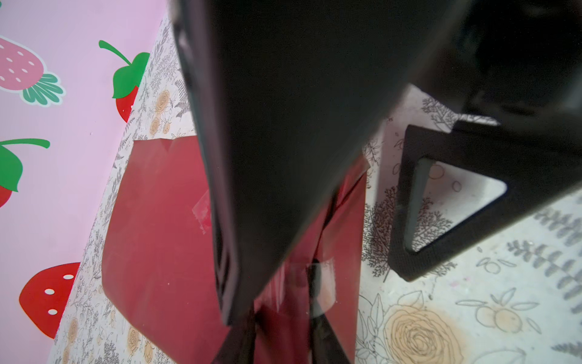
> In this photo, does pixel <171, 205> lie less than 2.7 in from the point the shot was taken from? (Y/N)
N.
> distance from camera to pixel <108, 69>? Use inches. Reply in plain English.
Looks like 15.6 in.
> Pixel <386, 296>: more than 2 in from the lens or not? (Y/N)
Y.
